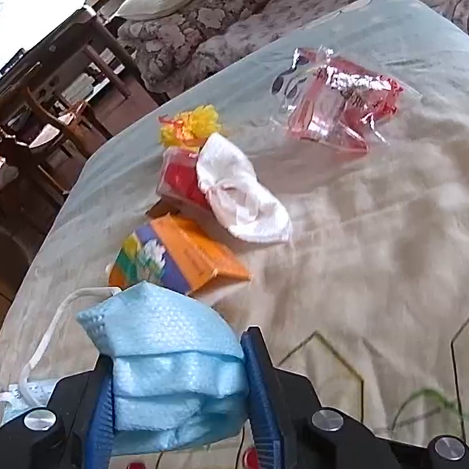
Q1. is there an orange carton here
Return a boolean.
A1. True

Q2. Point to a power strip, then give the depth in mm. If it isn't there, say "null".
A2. null

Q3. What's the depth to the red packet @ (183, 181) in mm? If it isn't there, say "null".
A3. 263

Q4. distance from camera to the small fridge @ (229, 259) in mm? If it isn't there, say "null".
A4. null

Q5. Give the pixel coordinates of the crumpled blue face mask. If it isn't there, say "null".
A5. (169, 365)

